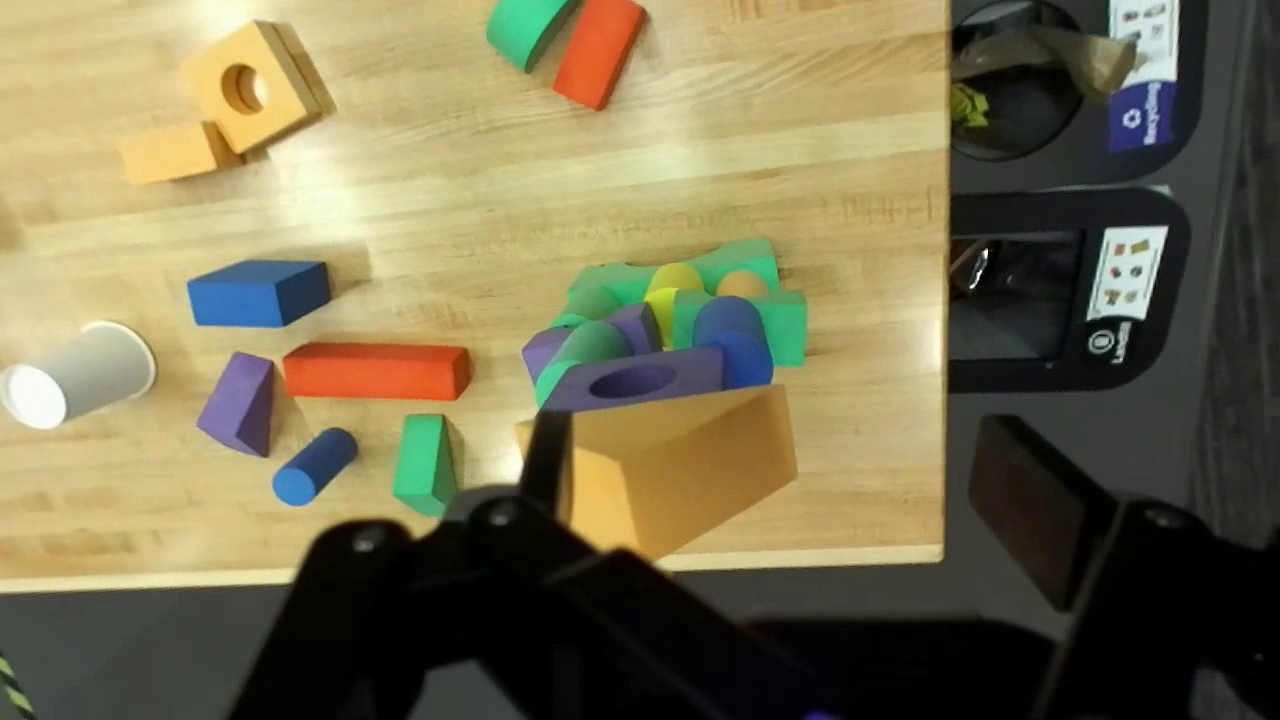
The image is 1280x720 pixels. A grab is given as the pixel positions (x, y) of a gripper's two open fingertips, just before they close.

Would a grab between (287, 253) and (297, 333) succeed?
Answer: Yes

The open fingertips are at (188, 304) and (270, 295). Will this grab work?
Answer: No

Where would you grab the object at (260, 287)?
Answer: [[237, 247], [269, 336]]

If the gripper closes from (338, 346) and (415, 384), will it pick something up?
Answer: No

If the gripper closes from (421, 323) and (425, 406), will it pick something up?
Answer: Yes

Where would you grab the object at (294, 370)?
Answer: [[368, 324], [400, 404]]

